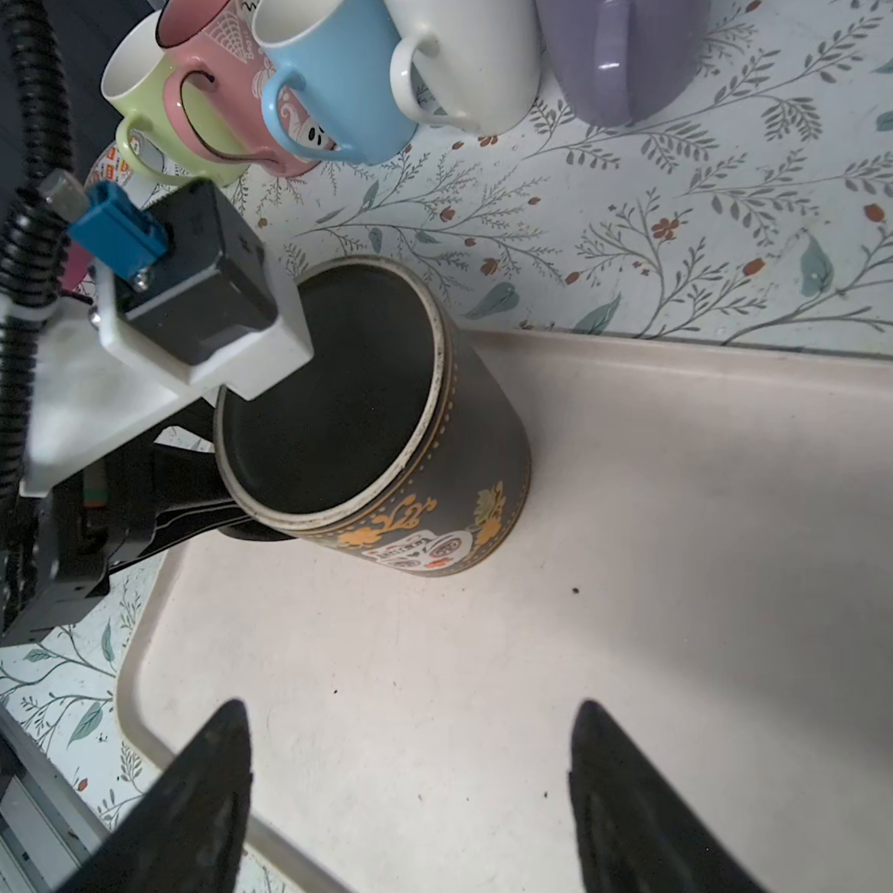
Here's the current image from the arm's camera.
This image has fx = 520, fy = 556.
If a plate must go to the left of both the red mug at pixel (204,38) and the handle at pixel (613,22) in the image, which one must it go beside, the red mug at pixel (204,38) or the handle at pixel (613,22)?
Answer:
the red mug
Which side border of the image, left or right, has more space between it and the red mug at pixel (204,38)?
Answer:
right
